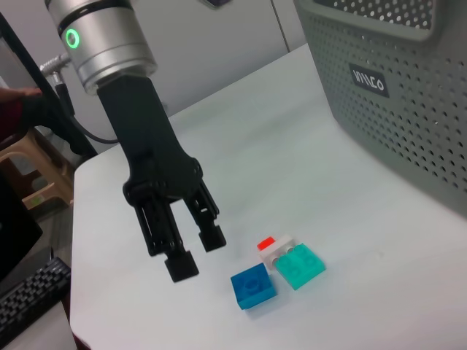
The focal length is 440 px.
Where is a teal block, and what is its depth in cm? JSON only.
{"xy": [299, 265], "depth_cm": 36.3}
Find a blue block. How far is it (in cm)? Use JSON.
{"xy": [253, 288], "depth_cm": 36.2}
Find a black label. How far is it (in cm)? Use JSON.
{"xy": [368, 79], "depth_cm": 36.3}
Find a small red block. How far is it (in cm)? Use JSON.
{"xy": [270, 240], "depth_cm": 39.5}
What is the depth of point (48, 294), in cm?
81.9
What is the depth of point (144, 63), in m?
0.35
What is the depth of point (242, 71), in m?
0.80
